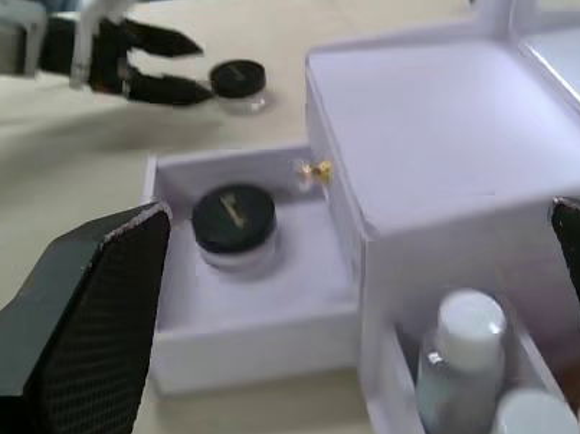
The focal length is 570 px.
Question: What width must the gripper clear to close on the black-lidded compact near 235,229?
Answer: 5.0 cm

